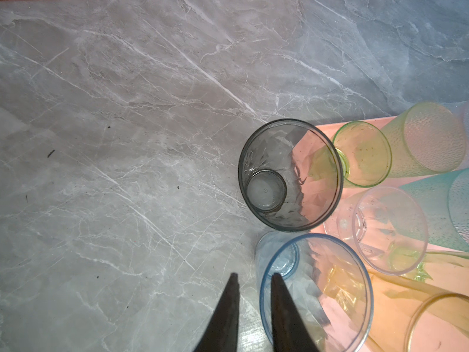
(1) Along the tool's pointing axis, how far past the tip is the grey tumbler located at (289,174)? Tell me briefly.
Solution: Approximately 19.9 cm.
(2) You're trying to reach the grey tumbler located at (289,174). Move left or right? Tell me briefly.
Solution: Right, as far as I can tell.
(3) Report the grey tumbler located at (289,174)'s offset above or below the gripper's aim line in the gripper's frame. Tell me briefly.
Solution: Move the gripper 4.6 cm down.
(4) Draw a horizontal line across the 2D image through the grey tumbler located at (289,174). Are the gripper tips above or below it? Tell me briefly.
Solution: In the 2D image, the gripper tips are below the grey tumbler located at (289,174).
